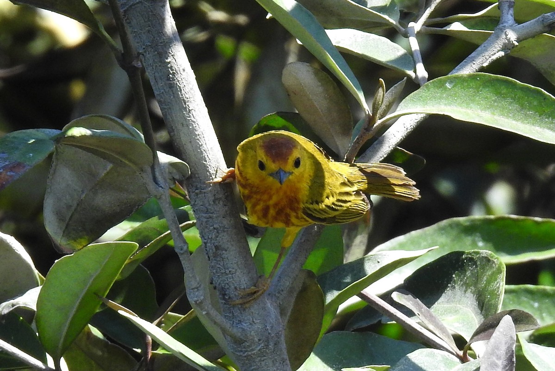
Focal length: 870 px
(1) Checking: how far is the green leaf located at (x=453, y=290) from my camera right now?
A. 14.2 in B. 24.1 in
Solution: A
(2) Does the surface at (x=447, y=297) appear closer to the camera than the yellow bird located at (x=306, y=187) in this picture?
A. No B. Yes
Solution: B
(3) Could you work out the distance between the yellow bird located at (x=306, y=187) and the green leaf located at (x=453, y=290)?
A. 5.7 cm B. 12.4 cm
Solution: B
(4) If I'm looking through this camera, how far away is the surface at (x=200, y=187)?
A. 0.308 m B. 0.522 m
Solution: A
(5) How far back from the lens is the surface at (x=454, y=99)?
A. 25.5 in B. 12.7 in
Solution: B
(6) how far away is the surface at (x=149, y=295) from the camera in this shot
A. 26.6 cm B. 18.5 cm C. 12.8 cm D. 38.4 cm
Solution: D
